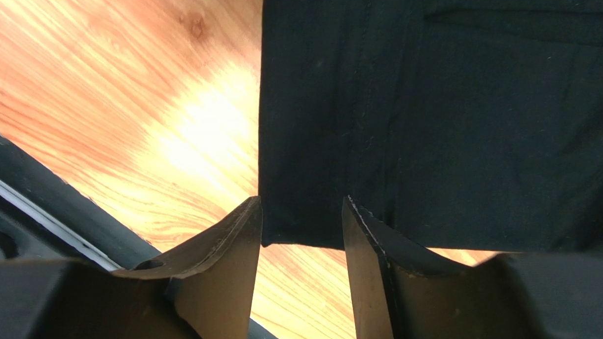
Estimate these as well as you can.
Depth reading at the black t-shirt at (x=472, y=127)? I need it in meters. Return JSON.

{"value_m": 0.177}

Determine the additional camera distance of the spot at (x=50, y=141) over the spot at (x=203, y=267). I need it in meters. Return JSON.

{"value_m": 0.103}

How far does the table at (x=139, y=90) lie from the point of view of this shot? I need it in meters. Return JSON.

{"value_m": 0.171}

